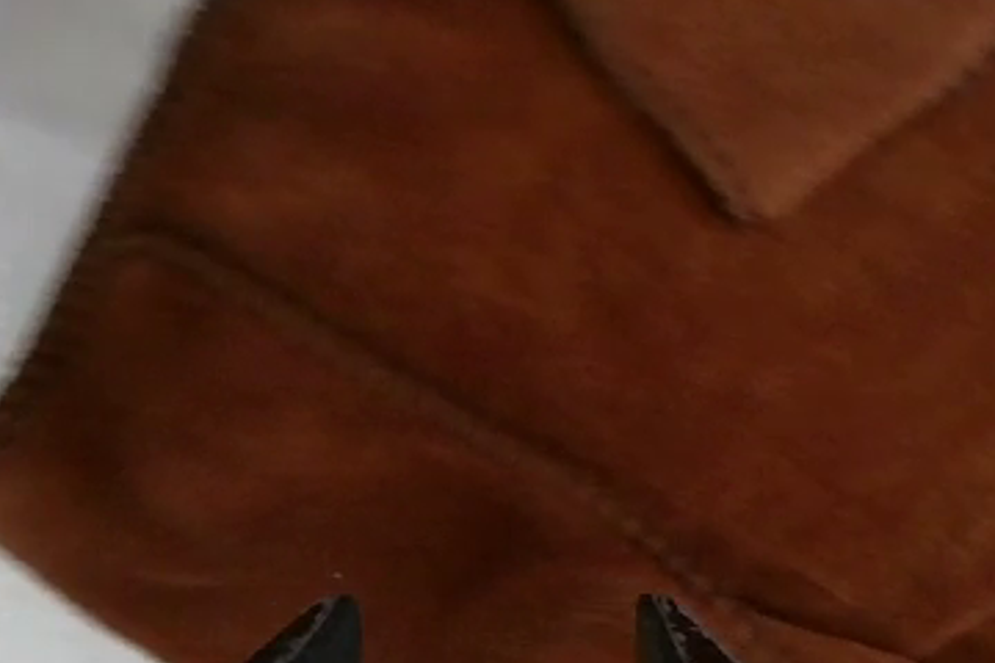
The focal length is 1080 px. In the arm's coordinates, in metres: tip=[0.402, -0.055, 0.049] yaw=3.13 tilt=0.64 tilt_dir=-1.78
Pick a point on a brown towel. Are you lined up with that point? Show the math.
Brown towel: at (833, 205)
Spot straight below the gripper: (477, 533)
Gap right in the picture ≈ 0.059 m
Gap up in the picture ≈ 0.056 m
Picture right, in the arm's axes = (cos(yaw), sin(yaw)) = (cos(3.13), sin(3.13)) = (-1.000, 0.012)
Picture up, in the arm's axes = (-sin(yaw), cos(yaw)) = (-0.012, -1.000)
Move = gap right × picture right + gap up × picture up = 0.059 × (-1.000, 0.012) + 0.056 × (-0.012, -1.000) = (-0.060, -0.055) m
Goal = tip + move = (0.402, -0.055) + (-0.060, -0.055) = (0.342, -0.110) m
Distance to move = √((-0.060)² + (-0.055)²) = 0.081 m
Lined up (within 0.02 m)? 0.081 ≥ 0.02, so no
